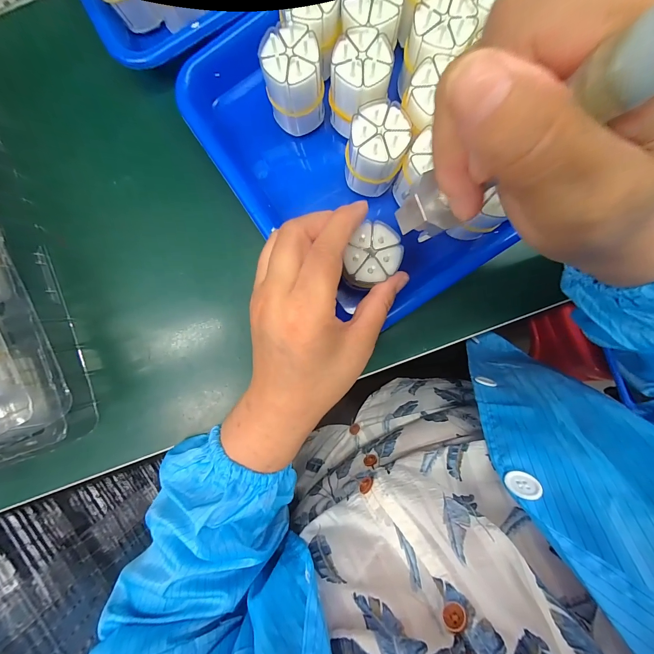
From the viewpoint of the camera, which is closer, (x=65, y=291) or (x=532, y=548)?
(x=532, y=548)

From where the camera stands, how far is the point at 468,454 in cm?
22.9

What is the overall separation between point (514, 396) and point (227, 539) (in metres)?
0.256

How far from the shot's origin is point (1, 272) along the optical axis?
25.3 cm

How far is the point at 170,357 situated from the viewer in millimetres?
352

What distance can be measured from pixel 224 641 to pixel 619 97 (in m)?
0.323

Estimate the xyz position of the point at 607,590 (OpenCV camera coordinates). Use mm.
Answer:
(120, 113, 136)

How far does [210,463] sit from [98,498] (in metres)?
0.527

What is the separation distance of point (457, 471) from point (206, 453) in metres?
0.180

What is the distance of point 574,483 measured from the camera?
0.183 m

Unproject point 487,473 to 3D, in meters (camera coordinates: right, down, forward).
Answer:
(0.108, 0.099, 0.214)

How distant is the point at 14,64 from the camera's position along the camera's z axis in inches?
11.05

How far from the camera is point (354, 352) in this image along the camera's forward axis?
19.4 centimetres

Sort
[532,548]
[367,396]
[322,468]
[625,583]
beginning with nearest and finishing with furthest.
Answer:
[625,583] → [532,548] → [322,468] → [367,396]

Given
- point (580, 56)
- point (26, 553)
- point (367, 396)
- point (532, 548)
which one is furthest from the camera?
point (26, 553)

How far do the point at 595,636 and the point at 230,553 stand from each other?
0.196m

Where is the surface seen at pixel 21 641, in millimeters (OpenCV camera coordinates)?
(-376, 387, 390)

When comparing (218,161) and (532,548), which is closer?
(532,548)

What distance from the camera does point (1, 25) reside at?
0.274 m

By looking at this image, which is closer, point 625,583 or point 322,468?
point 625,583

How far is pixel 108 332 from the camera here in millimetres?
299

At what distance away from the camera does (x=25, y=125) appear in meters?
0.282

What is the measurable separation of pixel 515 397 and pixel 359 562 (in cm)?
18.7
